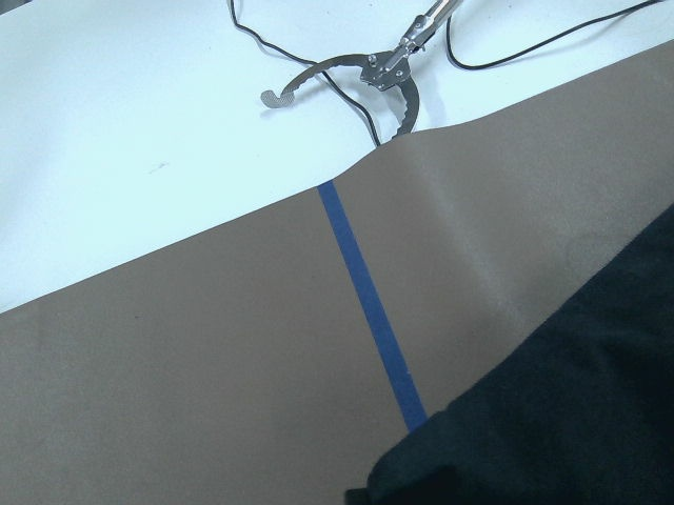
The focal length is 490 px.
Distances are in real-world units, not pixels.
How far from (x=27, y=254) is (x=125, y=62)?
0.904 feet

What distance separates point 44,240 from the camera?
1.579 ft

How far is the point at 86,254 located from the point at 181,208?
0.323ft

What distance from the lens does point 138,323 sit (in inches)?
11.02

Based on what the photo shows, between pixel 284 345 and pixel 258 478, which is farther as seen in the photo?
pixel 284 345

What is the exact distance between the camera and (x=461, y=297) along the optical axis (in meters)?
0.24

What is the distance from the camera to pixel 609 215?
0.24m

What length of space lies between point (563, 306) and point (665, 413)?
6.0 cm

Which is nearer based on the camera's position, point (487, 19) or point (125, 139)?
point (487, 19)

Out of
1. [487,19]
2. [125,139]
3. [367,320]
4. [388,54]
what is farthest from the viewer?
[125,139]

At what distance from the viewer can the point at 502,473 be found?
0.17 metres

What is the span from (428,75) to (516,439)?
1.261ft

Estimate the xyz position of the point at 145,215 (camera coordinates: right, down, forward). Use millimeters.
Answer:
(-182, -38, 466)

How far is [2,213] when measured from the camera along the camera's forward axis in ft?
1.70

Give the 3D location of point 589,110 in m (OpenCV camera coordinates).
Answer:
(0.143, -0.082, 0.278)

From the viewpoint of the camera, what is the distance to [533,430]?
0.17 metres

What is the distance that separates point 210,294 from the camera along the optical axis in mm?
278

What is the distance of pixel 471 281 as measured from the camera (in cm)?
24.3

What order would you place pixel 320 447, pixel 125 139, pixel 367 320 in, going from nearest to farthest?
pixel 320 447 < pixel 367 320 < pixel 125 139

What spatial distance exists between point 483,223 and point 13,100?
0.65m

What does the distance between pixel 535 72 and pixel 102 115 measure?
46.6 cm

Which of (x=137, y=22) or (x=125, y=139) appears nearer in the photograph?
(x=125, y=139)

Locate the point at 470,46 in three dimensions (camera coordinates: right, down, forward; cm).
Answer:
(13.0, -20.5, 48.0)
